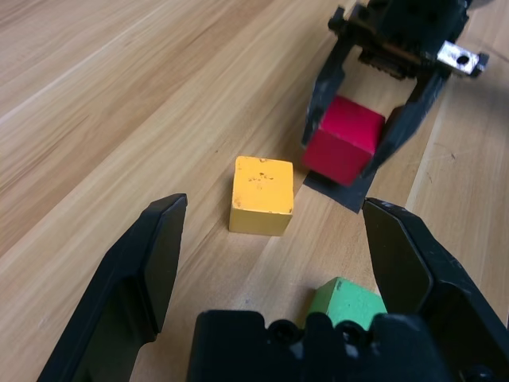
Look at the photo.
- Measure the width of the red block at 342,146 from the image. Answer in cm. Round it. Just the number.
= 4
- Find the true width of the yellow block at 262,199. Answer in cm. Round it. Just the number.
= 4
- From end to end, how long is the red block at 342,146? Answer in cm. Round it. Just the number.
= 5
- What's the 3D distance the yellow block at 262,199 to the green block at 343,300? Answer in cm. Round it. Just the number.
= 7
- Depth-wise, which is further back, the green block at 343,300 or the yellow block at 262,199?
= yellow block
- So how far away from us is the red block at 342,146 in this picture? Answer in cm. Round it. Just the number.
= 20
